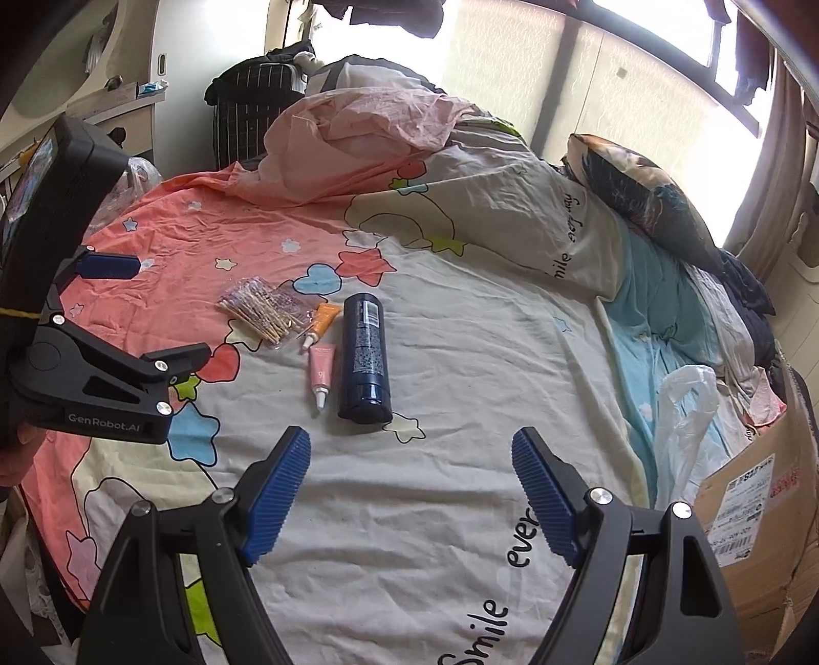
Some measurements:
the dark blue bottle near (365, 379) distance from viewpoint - 24.3 cm
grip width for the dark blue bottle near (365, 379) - 3.6 cm
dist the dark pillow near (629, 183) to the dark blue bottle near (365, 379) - 56.0 cm
